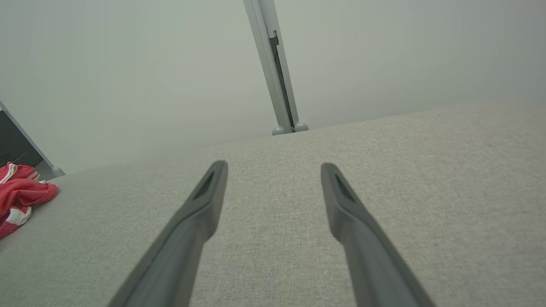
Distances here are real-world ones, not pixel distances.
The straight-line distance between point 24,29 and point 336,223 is 101.9 centimeters.
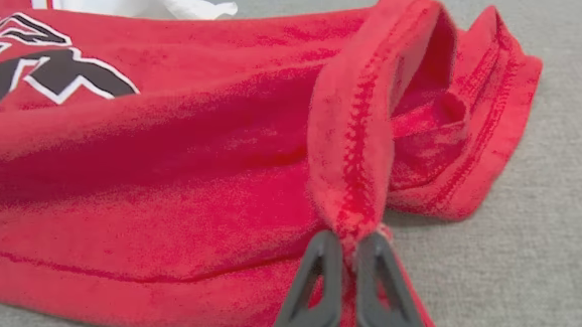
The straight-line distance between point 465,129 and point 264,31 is 11.4 centimeters.
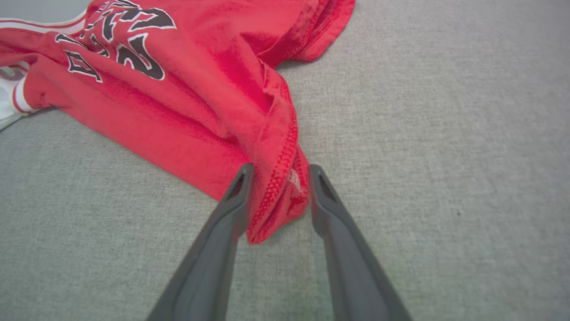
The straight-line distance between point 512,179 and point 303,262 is 11.5 centimeters.
